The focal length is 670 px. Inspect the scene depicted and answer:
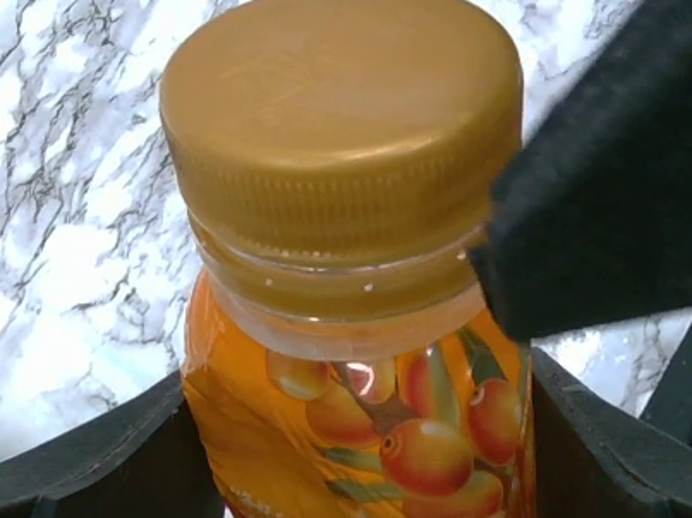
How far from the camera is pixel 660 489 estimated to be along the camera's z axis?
6.9cm

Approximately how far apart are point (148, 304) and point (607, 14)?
10.46 inches

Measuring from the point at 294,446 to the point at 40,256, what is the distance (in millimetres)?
267

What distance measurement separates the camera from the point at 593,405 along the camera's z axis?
0.331 ft

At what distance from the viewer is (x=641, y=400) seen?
0.30 m

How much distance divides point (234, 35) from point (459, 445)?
5.7 cm

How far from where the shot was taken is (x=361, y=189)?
6.0 centimetres

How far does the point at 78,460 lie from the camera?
8.7 cm

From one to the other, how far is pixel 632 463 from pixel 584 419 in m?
0.02

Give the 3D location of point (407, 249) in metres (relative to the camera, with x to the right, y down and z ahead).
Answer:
(0.006, -0.001, 0.066)

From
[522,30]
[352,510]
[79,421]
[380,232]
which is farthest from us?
[522,30]

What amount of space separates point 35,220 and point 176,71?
280 mm

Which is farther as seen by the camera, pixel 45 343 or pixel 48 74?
pixel 48 74

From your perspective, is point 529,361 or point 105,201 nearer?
point 529,361

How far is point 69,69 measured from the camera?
335mm

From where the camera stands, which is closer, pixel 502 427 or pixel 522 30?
pixel 502 427

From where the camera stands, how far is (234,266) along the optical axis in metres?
0.07

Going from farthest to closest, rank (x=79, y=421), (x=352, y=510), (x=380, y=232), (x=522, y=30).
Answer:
(x=522, y=30), (x=79, y=421), (x=352, y=510), (x=380, y=232)

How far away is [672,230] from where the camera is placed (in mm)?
43

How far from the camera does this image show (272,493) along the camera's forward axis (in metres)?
0.10

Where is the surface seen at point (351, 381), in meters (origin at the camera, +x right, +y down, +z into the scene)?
(0.001, 0.015, 0.080)

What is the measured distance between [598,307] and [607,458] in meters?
0.04

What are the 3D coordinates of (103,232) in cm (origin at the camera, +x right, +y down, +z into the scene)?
(-11.1, -1.2, 32.1)
